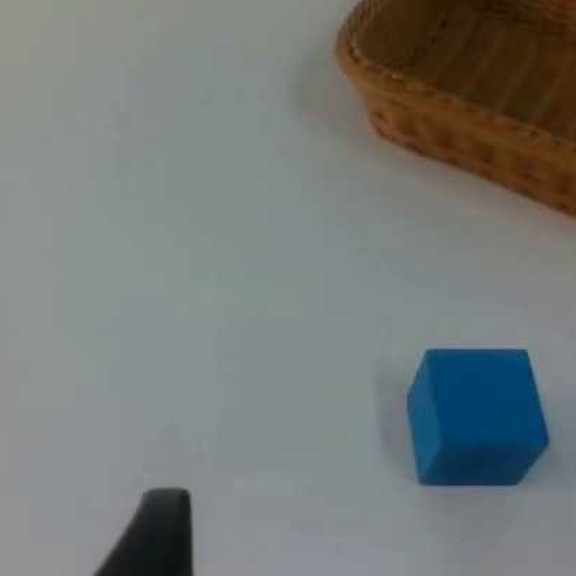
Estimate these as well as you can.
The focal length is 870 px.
> Estimate the blue cube seen at x=476, y=419's real width, not how big it looks in the image.
About 0.06 m
> Estimate the camera's range to the basket seen at x=511, y=67.
About 0.59 m
